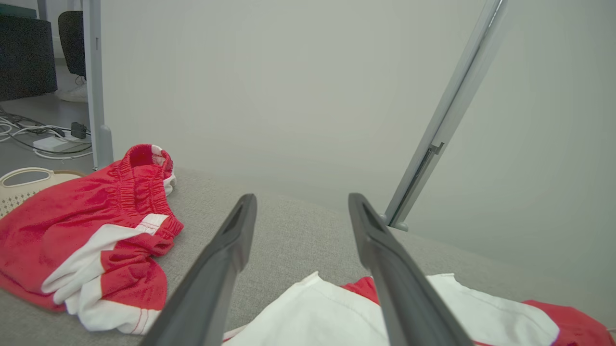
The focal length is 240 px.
(1) What's the distance to the spot at (410, 64) from the camera position?
Solution: 22.6 in
(2) Find the depth of the spot at (96, 290).
Solution: 6.2 in
(3) How far away does the spot at (455, 285) sit from the point where this was shot?
Solution: 11.6 in
